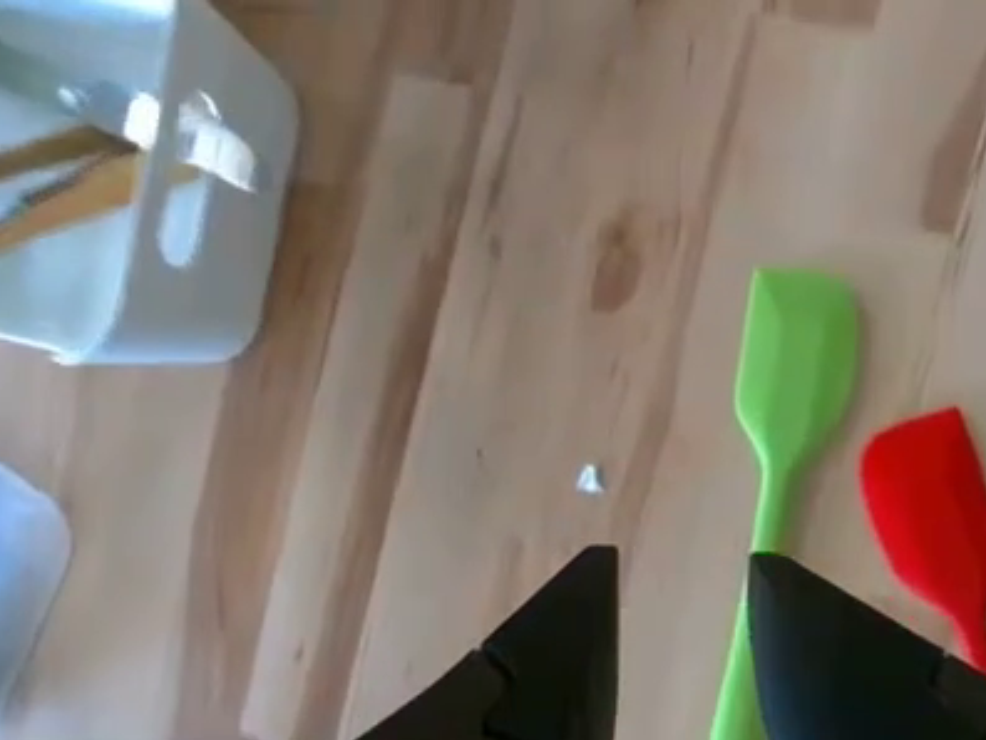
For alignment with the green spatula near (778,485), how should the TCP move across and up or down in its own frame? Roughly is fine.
Right: 5 cm and down: 5 cm
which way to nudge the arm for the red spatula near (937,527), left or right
Right
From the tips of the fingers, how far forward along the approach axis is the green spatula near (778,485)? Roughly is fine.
16 cm
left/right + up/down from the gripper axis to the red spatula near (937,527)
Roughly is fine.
Right: 10 cm and down: 6 cm
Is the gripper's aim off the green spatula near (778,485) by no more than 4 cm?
No
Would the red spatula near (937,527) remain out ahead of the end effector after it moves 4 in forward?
Yes
